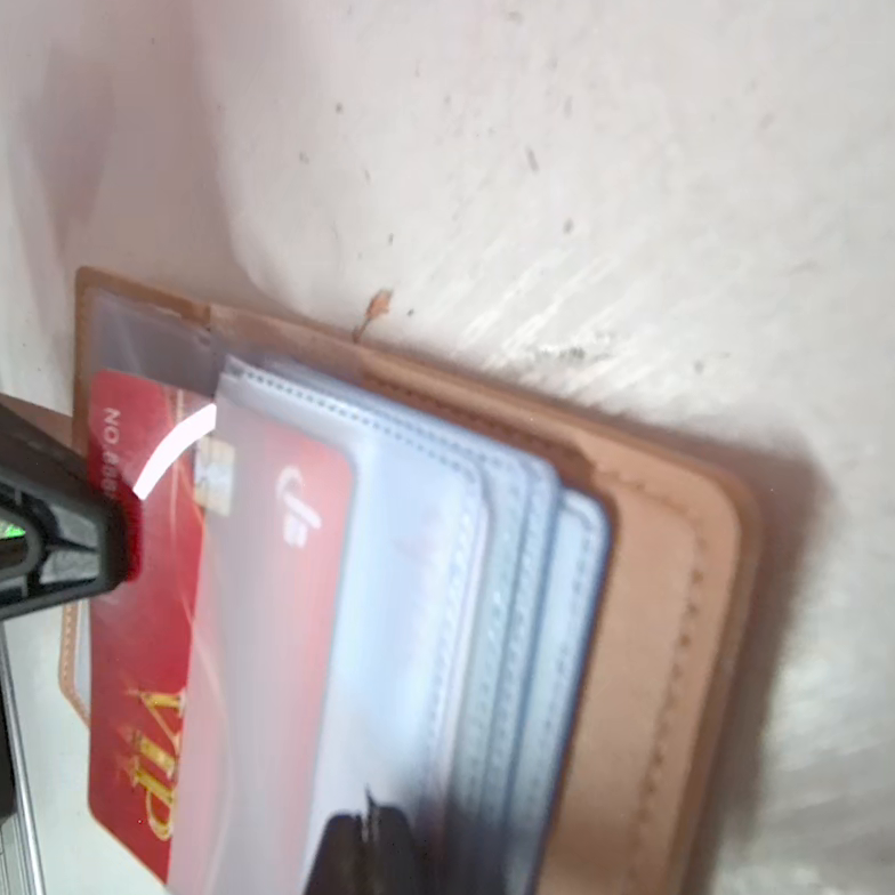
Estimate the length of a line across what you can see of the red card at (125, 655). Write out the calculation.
True size ~ 8.5 cm
Edges: (111, 833), (149, 381)
Apparent size = sqrt((149 - 111)**2 + (833 - 381)**2) = 454 px
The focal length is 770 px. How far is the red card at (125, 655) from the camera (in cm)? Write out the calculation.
Distance from the camera = focal length * true size / apparent size = 770 * 8.5 / 454 = 14.4 cm
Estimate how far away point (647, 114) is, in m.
0.077
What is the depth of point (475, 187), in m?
0.095
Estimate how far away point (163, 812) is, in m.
0.136
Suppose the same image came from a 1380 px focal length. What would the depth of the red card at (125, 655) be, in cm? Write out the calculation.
Distance from the camera = focal length * true size / apparent size = 1380 * 8.5 / 454 = 25.8 cm
